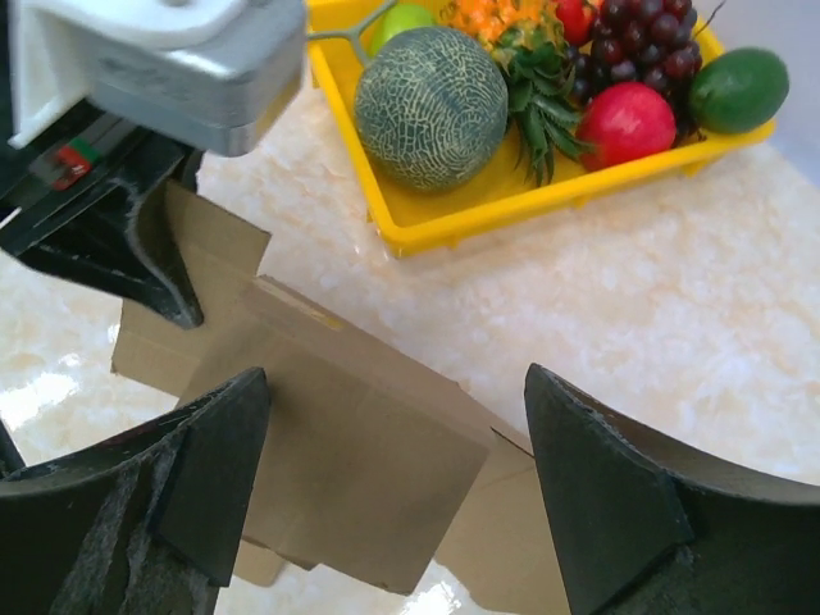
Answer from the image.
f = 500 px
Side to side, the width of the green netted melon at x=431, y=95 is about 11.0 centimetres.
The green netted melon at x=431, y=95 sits 33.9 centimetres from the camera.
